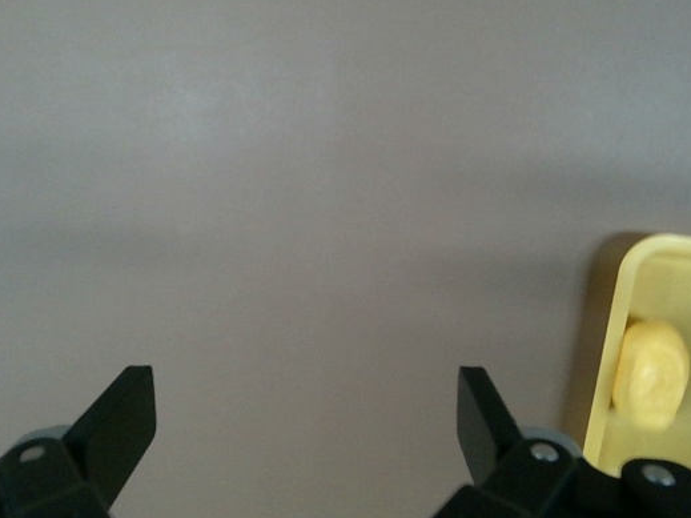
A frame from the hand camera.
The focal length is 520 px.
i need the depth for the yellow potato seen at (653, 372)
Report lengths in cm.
42.1
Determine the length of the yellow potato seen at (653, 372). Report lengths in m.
0.090
